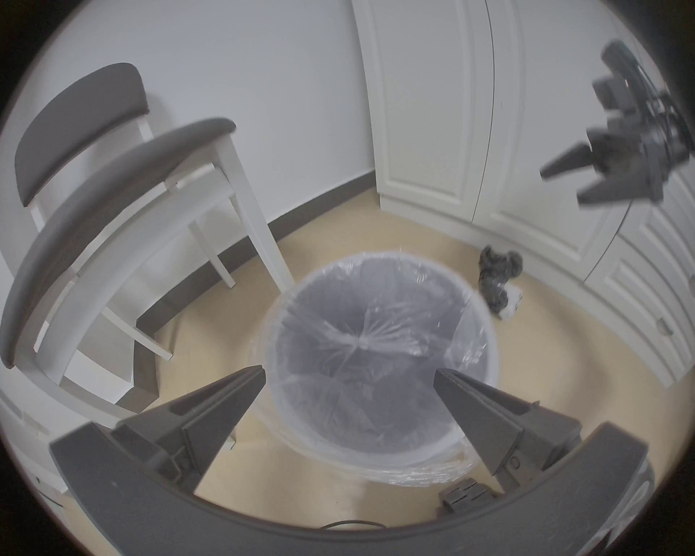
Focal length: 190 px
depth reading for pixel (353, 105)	66.4 centimeters.
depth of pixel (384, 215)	78.3 centimeters.
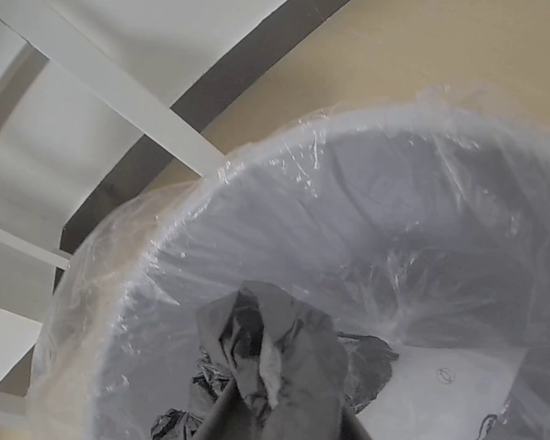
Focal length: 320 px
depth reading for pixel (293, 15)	60.4 centimeters.
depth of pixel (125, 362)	14.3 centimeters.
